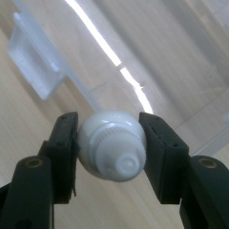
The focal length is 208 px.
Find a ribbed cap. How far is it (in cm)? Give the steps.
Location: (112, 145)
Endpoints: (92, 154), (145, 154)
Size in the image = 145 - 92 = 53 px
Real size ~ 2.0 cm
Depth = focal length * real size / size in the image = 208 * 2.0 / 53 = 7.8 cm
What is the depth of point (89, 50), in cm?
27.0
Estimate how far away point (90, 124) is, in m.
0.090
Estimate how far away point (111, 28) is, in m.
0.271
